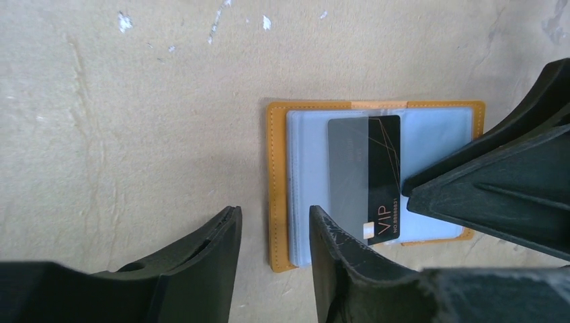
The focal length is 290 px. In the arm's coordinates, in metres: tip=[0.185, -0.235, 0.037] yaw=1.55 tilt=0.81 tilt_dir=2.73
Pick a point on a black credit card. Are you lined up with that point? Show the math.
Black credit card: at (363, 137)
Going straight down, the gripper lands at: (258, 201)
Offset right in the picture ≈ 0.063 m
Offset up in the picture ≈ 0.039 m
Picture right, in the arm's axes = (cos(yaw), sin(yaw)) = (cos(1.55), sin(1.55)) = (0.021, 1.000)
Picture up, in the arm's axes = (-sin(yaw), cos(yaw)) = (-1.000, 0.021)
Move = offset right × picture right + offset up × picture up = 0.063 × (0.021, 1.000) + 0.039 × (-1.000, 0.021) = (-0.038, 0.064) m
Goal = tip + move = (0.185, -0.235) + (-0.038, 0.064) = (0.147, -0.171) m
Distance to move = √((-0.038)² + 0.064²) = 0.074 m
Lined up (within 0.02 m)? 0.074 ≥ 0.02, so no
